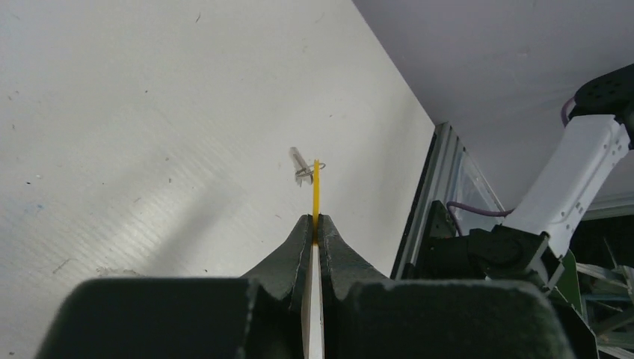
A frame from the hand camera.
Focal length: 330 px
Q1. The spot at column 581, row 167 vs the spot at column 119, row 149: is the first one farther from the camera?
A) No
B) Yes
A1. B

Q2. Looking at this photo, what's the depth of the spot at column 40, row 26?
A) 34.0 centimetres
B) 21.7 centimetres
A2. B

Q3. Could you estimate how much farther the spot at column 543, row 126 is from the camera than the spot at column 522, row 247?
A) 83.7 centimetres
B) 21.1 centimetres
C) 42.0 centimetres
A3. B

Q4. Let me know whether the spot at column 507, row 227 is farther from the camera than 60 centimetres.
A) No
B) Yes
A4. A

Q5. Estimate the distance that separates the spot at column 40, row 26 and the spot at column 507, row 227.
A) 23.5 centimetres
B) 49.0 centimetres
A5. B

